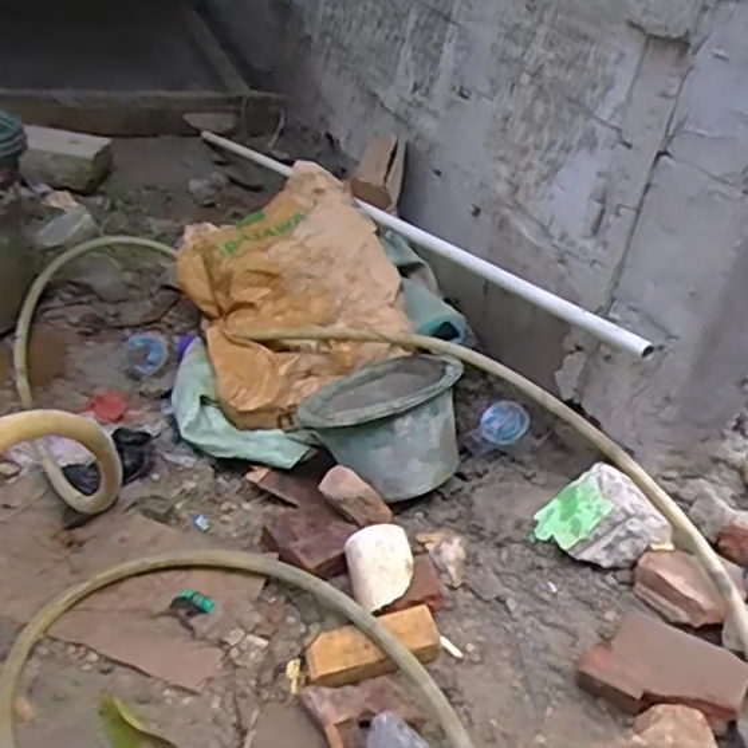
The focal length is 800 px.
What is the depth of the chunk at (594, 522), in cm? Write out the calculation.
Opposite edges: (563, 487), (633, 565)
Actual size ≈ 14.1 cm
Size in pixels = √((633 - 563)² + (565 - 487)²) = 105 px
Depth = focal length · actual size / size in pixels = 800 · 14.1 / 105 = 107.4 cm
